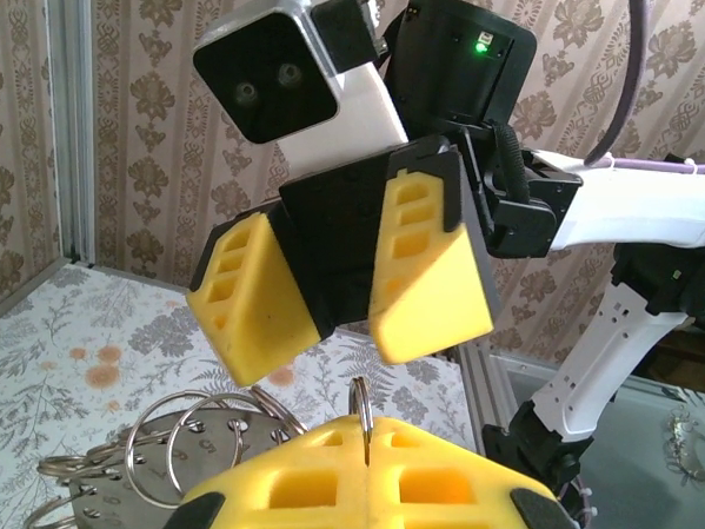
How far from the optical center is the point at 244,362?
134mm

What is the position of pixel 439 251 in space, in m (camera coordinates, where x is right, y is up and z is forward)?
(0.022, 0.003, 0.116)

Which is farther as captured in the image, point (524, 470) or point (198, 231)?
point (198, 231)

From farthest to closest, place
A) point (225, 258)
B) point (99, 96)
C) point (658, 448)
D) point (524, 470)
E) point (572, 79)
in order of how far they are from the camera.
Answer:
point (658, 448) → point (99, 96) → point (572, 79) → point (524, 470) → point (225, 258)

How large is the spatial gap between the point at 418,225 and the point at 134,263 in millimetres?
848

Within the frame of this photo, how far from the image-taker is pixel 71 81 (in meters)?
0.684

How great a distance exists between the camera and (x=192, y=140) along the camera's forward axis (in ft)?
2.420

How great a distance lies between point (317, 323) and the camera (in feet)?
0.626

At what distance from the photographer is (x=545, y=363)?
35.10 inches

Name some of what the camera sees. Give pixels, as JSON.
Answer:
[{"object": "keyring", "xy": [363, 403]}, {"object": "grey plate", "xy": [95, 507]}]

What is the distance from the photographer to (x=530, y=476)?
56.8cm

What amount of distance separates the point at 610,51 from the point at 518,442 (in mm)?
551

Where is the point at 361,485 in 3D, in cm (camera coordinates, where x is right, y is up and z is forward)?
(0.1, -3.2, 6.5)

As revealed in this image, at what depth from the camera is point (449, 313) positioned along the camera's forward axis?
118mm

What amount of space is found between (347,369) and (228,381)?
0.624 feet

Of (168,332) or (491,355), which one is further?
(491,355)

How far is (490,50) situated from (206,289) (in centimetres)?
17.1

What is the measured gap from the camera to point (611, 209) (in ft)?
1.051
